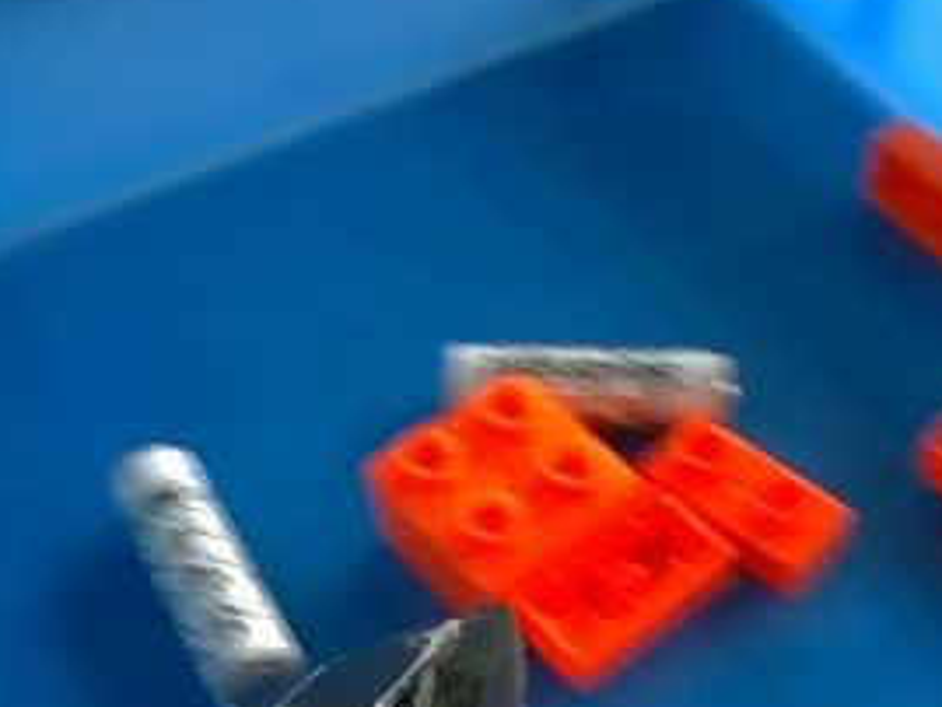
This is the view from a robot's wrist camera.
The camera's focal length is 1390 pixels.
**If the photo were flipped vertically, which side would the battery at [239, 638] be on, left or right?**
left

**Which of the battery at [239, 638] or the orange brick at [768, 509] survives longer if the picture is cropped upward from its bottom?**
the orange brick

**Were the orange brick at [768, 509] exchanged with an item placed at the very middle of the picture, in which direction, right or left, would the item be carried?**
right

